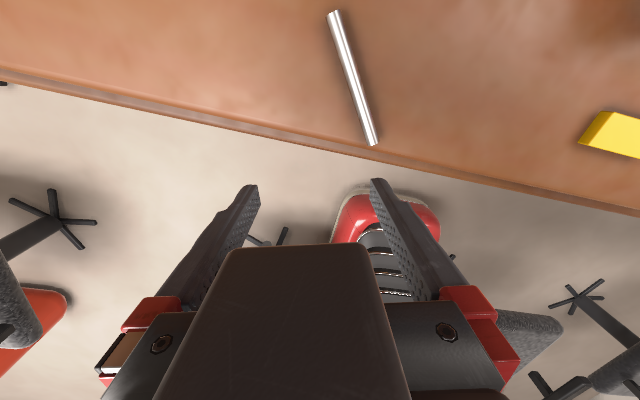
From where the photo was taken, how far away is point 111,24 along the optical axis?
0.647 feet

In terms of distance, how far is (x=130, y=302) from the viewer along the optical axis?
4.774 ft

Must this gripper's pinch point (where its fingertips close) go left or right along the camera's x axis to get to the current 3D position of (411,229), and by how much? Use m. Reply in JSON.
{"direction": "right", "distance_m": 0.046}

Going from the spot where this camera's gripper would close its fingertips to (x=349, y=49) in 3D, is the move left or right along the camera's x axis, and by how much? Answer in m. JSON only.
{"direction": "right", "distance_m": 0.030}

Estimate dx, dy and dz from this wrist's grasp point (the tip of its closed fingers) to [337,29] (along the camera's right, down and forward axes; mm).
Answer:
(19, -138, 25)

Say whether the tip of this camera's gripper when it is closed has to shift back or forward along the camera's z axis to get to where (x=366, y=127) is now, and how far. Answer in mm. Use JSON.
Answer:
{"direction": "forward", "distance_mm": 65}

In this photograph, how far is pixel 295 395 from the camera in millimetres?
26

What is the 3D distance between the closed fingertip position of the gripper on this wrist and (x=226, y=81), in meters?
0.148

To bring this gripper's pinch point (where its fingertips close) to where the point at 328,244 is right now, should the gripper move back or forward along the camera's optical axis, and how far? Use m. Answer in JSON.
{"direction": "back", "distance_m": 0.118}

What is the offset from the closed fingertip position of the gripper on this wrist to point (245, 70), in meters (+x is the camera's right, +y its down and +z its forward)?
(-0.067, -0.117, 0.049)

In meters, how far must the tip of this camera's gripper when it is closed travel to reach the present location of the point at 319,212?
1.021

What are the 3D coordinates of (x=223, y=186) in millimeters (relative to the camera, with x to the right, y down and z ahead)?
(-463, -65, 1097)

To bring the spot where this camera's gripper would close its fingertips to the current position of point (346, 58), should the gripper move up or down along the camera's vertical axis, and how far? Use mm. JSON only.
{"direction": "up", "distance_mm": 120}

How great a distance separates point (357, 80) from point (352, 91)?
0.034 feet

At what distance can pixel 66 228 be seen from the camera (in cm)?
117.1

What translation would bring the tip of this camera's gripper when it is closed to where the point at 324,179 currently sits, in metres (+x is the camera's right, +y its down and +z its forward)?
(0.026, -0.092, 0.931)

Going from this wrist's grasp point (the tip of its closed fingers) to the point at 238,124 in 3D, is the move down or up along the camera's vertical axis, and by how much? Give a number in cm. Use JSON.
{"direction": "up", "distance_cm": 7.8}

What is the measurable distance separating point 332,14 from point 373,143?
4.60 inches

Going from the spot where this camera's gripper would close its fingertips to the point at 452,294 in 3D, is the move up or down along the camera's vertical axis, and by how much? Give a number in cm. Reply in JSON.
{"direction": "down", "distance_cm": 3.6}
